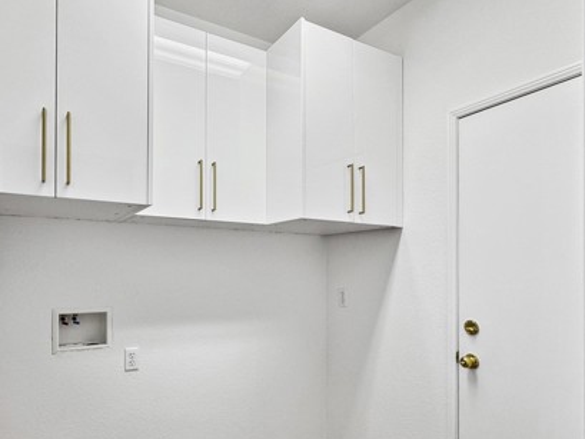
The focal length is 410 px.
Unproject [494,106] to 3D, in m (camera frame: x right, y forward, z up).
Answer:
(0.84, 1.88, 0.48)

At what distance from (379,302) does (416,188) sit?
0.65 m

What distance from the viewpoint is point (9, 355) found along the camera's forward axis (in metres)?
1.60

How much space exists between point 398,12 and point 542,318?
5.48 ft

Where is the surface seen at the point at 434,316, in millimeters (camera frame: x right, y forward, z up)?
(659, 2053, -465)

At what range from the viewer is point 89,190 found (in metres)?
1.40

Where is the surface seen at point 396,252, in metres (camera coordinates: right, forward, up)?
(0.54, 2.27, -0.18)

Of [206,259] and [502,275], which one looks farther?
[206,259]

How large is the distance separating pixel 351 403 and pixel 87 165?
198cm

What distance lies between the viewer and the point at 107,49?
1.47 metres

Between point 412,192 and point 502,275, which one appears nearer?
point 502,275

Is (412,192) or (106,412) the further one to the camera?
(412,192)

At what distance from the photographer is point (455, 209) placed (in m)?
2.00

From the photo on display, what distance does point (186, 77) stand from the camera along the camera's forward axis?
6.25ft

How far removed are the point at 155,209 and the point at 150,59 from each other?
63 cm

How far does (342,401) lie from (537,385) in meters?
1.14

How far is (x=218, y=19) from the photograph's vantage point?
227 centimetres

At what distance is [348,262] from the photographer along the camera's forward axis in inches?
100

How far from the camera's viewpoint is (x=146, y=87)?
155 cm

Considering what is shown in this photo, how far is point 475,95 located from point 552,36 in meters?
0.33

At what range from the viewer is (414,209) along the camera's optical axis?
219 centimetres
